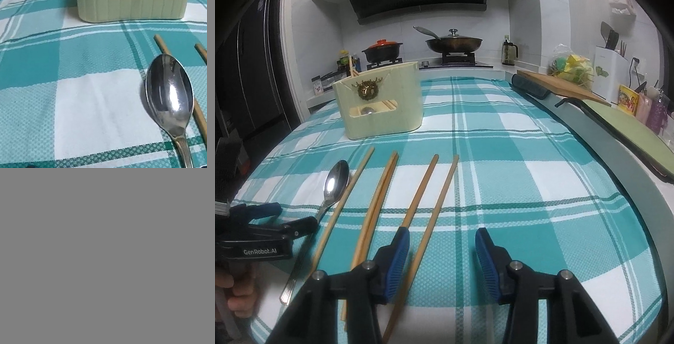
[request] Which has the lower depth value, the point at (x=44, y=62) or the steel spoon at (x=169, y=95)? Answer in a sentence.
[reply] Pretty sure it's the steel spoon at (x=169, y=95).
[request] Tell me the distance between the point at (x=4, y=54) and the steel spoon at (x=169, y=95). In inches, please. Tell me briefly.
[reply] Around 8 inches, point to point.
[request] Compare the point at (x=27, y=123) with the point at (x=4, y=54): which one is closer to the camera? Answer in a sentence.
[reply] The closer one is the point at (x=27, y=123).
